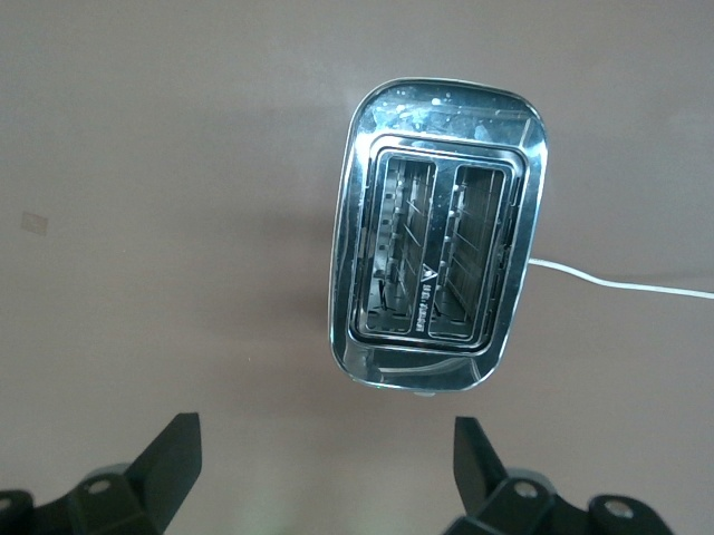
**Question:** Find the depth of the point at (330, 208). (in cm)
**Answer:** Maybe 51.1 centimetres.

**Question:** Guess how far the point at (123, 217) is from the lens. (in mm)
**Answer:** I'd say 512 millimetres.

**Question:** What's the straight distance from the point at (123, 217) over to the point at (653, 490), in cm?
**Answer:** Approximately 80.8 centimetres.

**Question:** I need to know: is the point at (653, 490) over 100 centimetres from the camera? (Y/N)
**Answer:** N

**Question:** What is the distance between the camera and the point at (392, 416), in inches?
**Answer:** Roughly 23.0 inches.

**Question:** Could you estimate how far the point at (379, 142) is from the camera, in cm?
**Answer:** About 31.8 centimetres.

